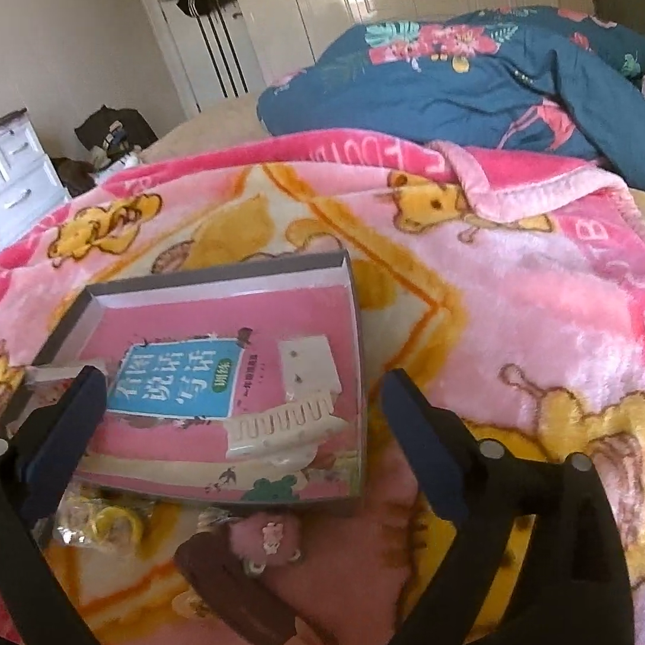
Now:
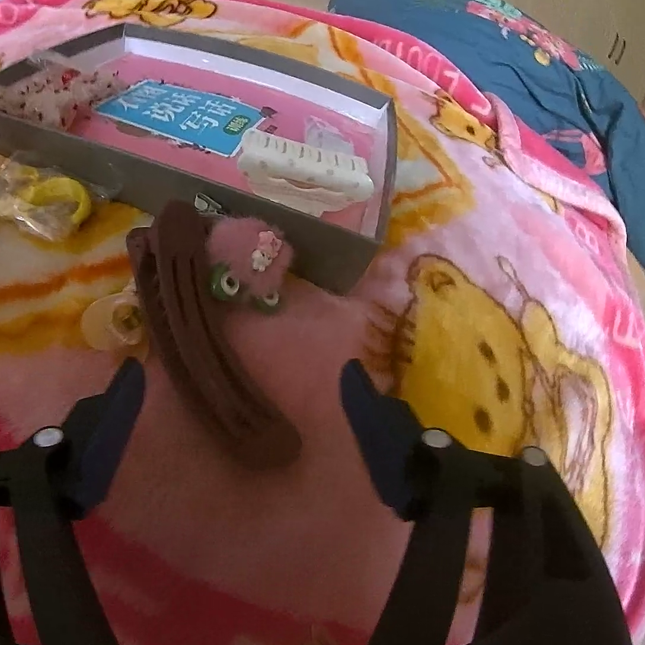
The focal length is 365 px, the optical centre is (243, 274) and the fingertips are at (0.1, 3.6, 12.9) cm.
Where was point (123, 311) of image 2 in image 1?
[194, 606]
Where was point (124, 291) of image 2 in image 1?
[190, 591]
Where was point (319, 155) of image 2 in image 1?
[287, 416]
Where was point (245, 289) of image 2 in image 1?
[269, 564]
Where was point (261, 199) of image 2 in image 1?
[253, 498]
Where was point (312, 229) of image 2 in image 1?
[302, 506]
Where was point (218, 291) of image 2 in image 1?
[251, 574]
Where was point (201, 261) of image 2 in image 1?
[231, 560]
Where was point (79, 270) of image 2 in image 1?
[156, 570]
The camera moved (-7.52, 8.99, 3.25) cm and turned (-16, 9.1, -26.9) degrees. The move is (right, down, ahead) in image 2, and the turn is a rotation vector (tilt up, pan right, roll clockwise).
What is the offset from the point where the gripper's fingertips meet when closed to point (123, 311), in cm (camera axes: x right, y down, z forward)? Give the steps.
Same point in image 1: (194, 606)
Lens distortion: too large to triangulate
Estimated depth ≈ 13.5 cm
Right of the camera ≈ -4.6 cm
Down from the camera ≈ 1.4 cm
From the fingertips = (right, down, depth) - fingertips = (-4.6, 1.4, 13.5) - (0.1, 3.6, 12.9) = (-4.7, -2.2, 0.6) cm
Would closing now pinch that exact spot? no
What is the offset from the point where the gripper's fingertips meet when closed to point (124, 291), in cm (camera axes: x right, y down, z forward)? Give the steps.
Same point in image 1: (190, 591)
Lens distortion: too large to triangulate
Estimated depth ≈ 14.3 cm
Right of the camera ≈ -4.9 cm
Down from the camera ≈ 0.7 cm
From the fingertips = (right, down, depth) - fingertips = (-4.9, 0.7, 14.3) - (0.1, 3.6, 12.9) = (-5.0, -2.9, 1.4) cm
Would closing now pinch that exact spot? no
